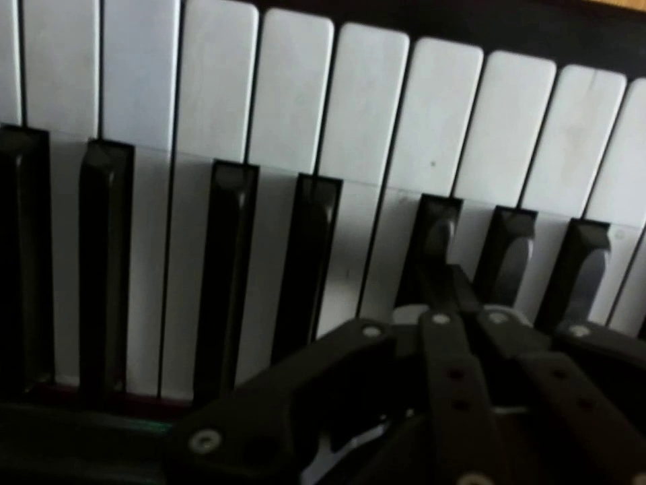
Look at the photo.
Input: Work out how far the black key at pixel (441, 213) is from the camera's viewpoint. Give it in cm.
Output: Roughly 16.7 cm.
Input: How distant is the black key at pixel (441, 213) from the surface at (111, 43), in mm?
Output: It comes to 118 mm.
